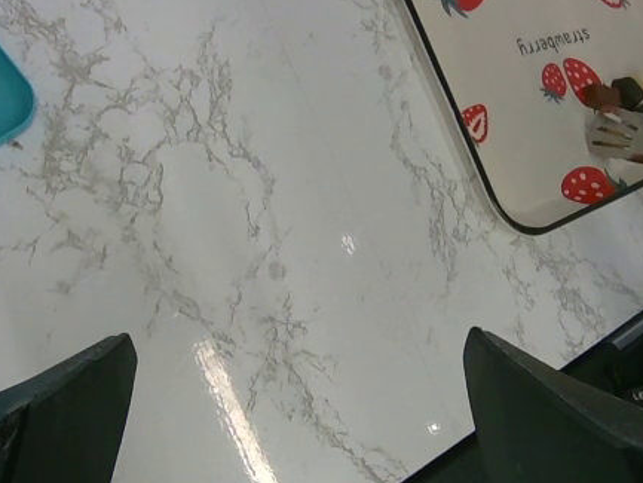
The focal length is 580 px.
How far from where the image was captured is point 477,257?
1.554 feet

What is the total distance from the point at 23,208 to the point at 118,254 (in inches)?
2.31

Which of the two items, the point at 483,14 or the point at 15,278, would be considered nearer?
the point at 15,278

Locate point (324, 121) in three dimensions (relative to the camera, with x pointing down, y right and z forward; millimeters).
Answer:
(-89, 2, 438)

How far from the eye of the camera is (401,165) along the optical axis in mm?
461

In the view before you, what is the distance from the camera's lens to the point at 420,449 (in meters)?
0.409

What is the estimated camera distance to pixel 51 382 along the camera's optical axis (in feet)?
0.335

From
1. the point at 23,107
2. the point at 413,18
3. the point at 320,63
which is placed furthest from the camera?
the point at 413,18

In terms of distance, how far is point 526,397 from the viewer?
0.107 metres

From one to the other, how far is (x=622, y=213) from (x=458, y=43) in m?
0.232

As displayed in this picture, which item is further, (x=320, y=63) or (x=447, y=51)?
(x=447, y=51)

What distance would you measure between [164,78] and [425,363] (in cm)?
27.2

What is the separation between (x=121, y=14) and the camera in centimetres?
38.6

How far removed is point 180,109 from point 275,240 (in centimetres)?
10.7

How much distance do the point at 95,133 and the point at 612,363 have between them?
0.453m

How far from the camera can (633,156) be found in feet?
1.820

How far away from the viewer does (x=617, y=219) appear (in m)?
0.564

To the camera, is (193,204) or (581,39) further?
(581,39)

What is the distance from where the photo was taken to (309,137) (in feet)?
1.407

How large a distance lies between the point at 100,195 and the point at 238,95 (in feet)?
0.400

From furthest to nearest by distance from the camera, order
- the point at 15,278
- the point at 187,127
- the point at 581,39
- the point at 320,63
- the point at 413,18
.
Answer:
1. the point at 581,39
2. the point at 413,18
3. the point at 320,63
4. the point at 187,127
5. the point at 15,278

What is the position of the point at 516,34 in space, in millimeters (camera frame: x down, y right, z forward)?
(-192, 181, 556)

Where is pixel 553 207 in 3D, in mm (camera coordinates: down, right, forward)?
(-30, 204, 520)
